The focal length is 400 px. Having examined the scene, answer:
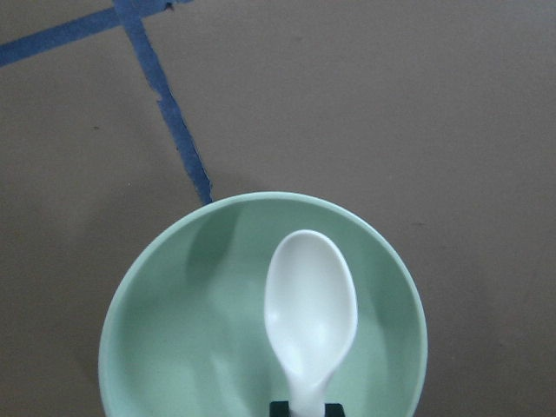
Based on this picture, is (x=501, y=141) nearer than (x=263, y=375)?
No

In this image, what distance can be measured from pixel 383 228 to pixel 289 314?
94 mm

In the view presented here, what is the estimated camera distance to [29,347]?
0.199m

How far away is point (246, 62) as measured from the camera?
0.700 feet

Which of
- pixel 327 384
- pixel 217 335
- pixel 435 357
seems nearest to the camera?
pixel 327 384

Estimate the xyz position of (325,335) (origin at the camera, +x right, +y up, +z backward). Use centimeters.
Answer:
(1.8, -4.7, -15.2)

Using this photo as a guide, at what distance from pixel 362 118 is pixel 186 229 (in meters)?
0.116

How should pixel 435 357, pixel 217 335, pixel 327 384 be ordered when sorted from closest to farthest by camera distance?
pixel 327 384 → pixel 217 335 → pixel 435 357

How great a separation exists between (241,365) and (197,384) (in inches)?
0.92

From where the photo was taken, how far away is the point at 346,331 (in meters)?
0.152

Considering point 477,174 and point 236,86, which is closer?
point 236,86

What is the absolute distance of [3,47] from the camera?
194 mm

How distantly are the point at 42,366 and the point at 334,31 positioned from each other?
230 mm

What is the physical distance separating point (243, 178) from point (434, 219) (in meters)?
0.111

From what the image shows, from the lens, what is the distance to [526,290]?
0.240m

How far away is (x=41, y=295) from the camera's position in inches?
7.85

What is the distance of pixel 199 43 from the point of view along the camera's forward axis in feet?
0.686

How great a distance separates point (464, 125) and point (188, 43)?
0.525ft

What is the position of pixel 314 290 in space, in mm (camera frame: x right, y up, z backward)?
(14, -31, -158)

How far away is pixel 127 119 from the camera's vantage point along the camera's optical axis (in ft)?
0.671

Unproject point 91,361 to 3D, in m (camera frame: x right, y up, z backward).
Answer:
(-0.094, -0.076, -0.204)

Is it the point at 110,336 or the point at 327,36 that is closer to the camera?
the point at 110,336

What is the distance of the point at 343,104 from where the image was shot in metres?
0.222
